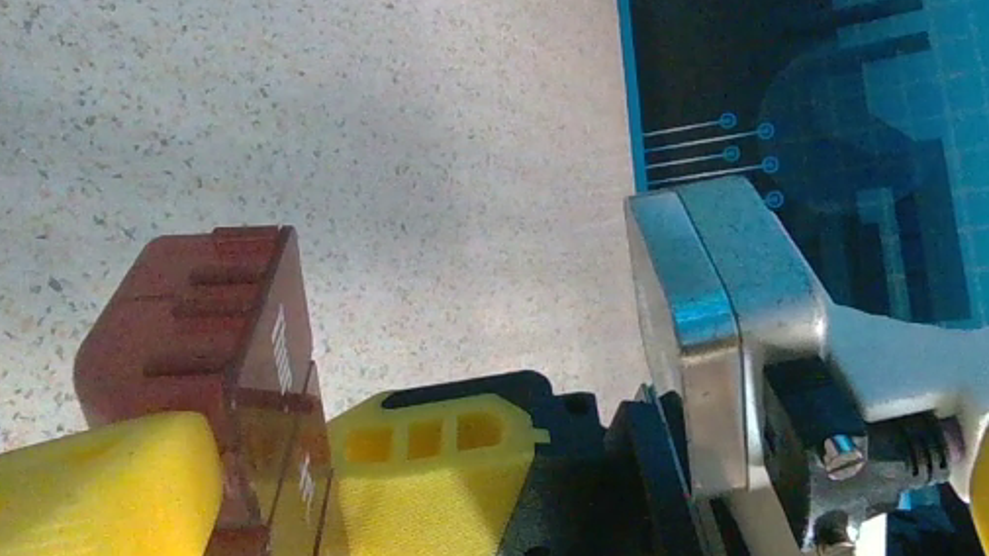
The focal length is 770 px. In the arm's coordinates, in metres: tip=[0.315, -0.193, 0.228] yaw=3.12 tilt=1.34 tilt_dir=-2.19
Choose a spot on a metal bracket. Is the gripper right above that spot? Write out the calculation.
Metal bracket: at (729, 327)
Where the gripper would land: (280, 470)
Offset right in the image ≈ 0.016 m
Offset up in the image ≈ 0.019 m
Image right, in the arm's axes = (cos(yaw), sin(yaw)) = (cos(3.12), sin(3.12)) = (-1.000, 0.022)
Image up, in the arm's axes = (-sin(yaw), cos(yaw)) = (-0.022, -1.000)
Move = offset right × image right + offset up × image up = 0.016 × (-1.000, 0.022) + 0.019 × (-0.022, -1.000) = (-0.016, -0.019) m
Target = tip + move = (0.315, -0.193) + (-0.016, -0.019) = (0.299, -0.212) m
Length of the move = √((-0.016)² + (-0.019)²) = 0.025 m
Lined up (within 0.02 m)? 0.025 ≥ 0.02, so no
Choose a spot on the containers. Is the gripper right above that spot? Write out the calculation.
Containers: at (200, 347)
Where the gripper would land: (280, 470)
Offset right in the image ≈ -0.021 m
Offset up in the image ≈ 0.013 m
Image right, in the arm's axes = (cos(yaw), sin(yaw)) = (cos(3.12), sin(3.12)) = (-1.000, 0.022)
Image up, in the arm's axes = (-sin(yaw), cos(yaw)) = (-0.022, -1.000)
Move = offset right × image right + offset up × image up = -0.021 × (-1.000, 0.022) + 0.013 × (-0.022, -1.000) = (0.021, -0.013) m
Target = tip + move = (0.315, -0.193) + (0.021, -0.013) = (0.336, -0.206) m
Length of the move = √(0.021² + (-0.013)²) = 0.025 m
Lined up (within 0.02 m)? 0.025 ≥ 0.02, so no
